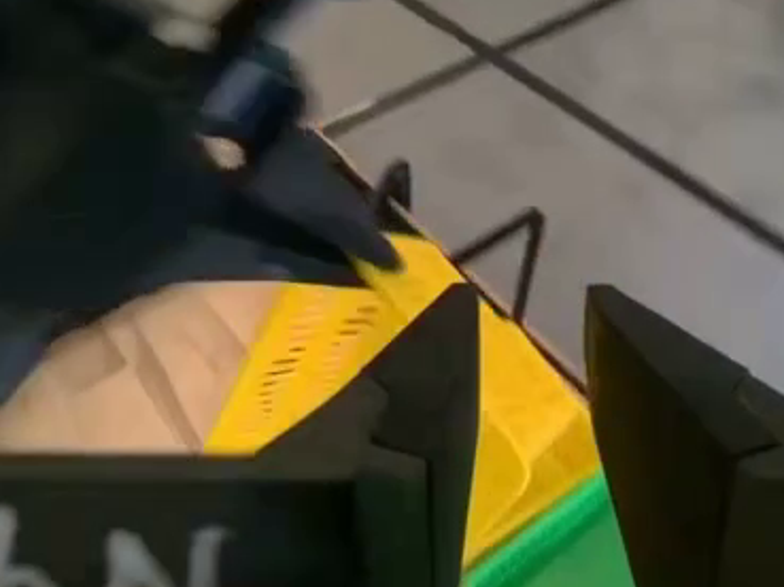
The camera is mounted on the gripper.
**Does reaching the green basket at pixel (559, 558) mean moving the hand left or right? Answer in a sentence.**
The lateral correction needed for the green basket at pixel (559, 558) is to the right.

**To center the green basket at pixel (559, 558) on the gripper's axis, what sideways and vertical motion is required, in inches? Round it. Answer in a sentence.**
It's 2 in right and 11 in down in the gripper's frame.

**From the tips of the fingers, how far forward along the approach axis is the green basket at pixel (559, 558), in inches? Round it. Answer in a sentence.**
Along where the gripper points, the separation between its tips and the green basket at pixel (559, 558) is 9 in.

